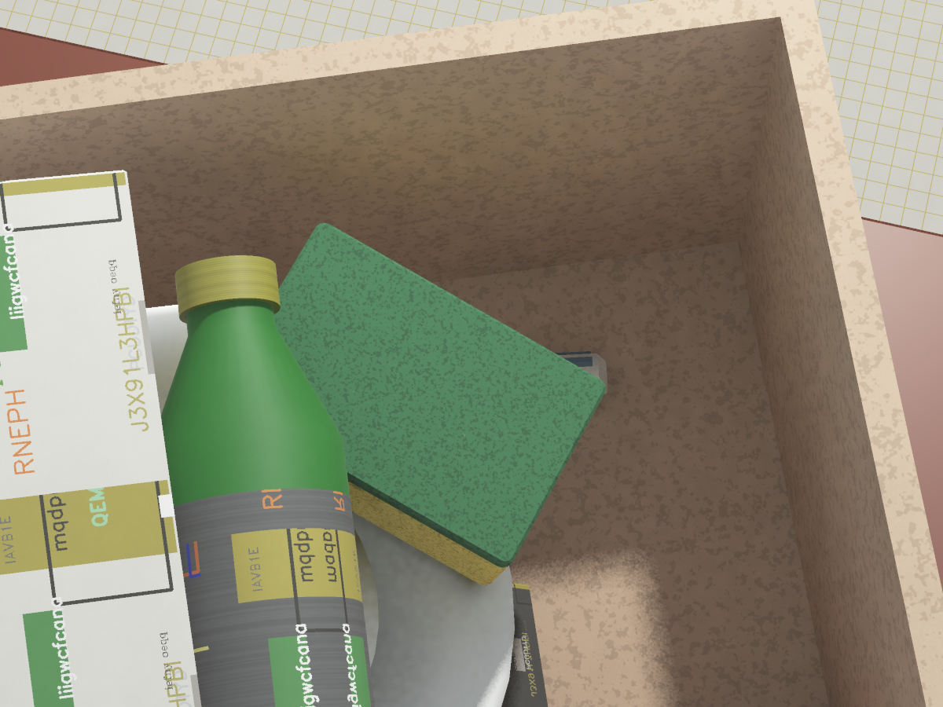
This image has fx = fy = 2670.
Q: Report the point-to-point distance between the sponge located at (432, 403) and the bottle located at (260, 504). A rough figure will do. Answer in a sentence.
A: In the real scene, the sponge located at (432, 403) and the bottle located at (260, 504) are separated by 9 cm, point to point.
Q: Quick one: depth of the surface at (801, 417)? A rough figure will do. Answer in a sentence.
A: The distance from the camera to the surface at (801, 417) is 89 cm.
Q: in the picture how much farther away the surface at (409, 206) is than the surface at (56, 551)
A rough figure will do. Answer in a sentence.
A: Behind the surface at (56, 551), at a greater camera distance, sits the surface at (409, 206), by 21 cm.
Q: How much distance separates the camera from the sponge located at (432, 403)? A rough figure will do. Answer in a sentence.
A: The distance between the lens and the sponge located at (432, 403) is 81 cm.
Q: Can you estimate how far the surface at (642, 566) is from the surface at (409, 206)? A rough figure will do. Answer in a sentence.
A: Measured in 3D, the distance from the surface at (409, 206) to the surface at (642, 566) is 15 cm.
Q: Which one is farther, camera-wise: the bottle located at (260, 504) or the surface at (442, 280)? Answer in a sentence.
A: Measured from the camera, the farther of the bottle located at (260, 504) and the surface at (442, 280) is the surface at (442, 280).
